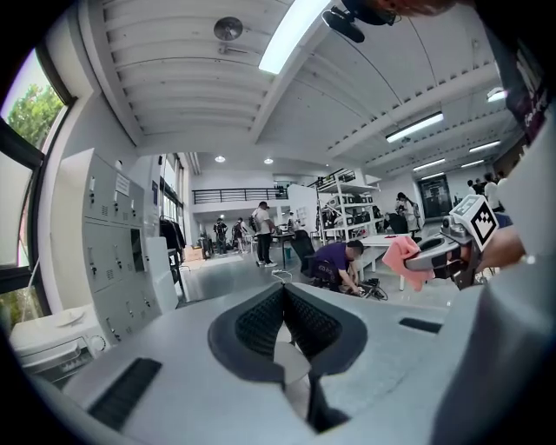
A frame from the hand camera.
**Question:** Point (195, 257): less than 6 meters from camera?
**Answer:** yes

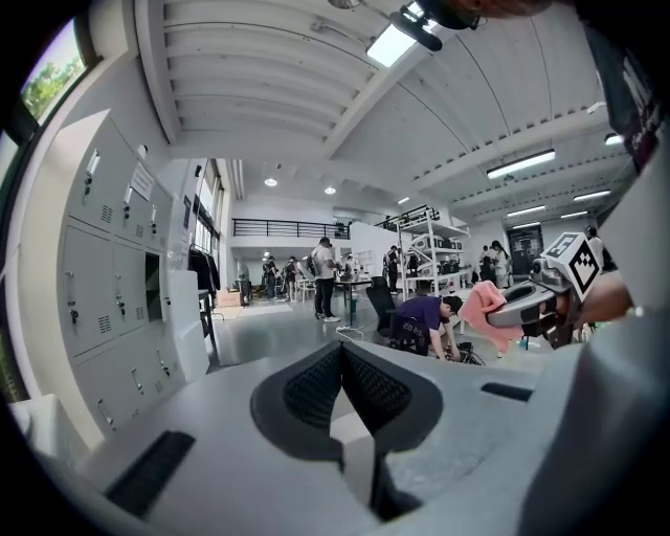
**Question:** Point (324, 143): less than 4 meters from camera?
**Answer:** yes

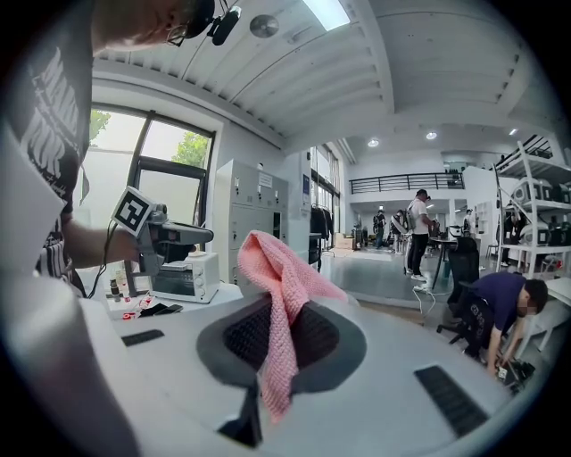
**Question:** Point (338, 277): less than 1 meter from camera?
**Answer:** no

